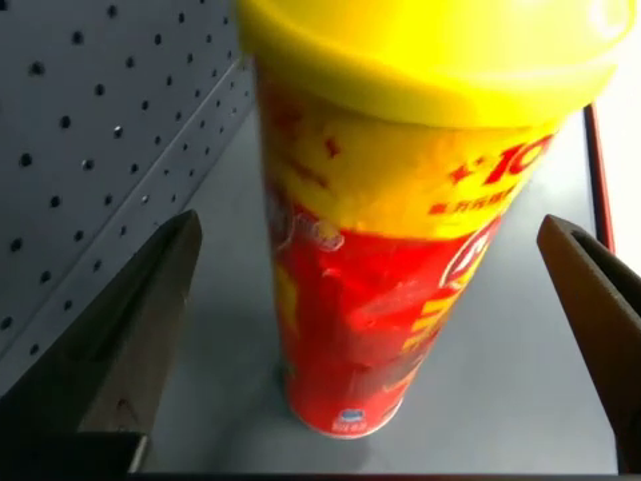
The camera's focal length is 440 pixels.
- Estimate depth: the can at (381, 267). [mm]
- It's roughly 94mm from the lens.
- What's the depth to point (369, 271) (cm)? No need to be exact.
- 10cm from the camera.
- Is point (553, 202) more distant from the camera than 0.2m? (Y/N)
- Y
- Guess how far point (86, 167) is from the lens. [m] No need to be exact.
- 0.23m or so.
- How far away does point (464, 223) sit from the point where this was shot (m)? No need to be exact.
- Depth: 0.08m.
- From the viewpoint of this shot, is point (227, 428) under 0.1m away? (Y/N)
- N
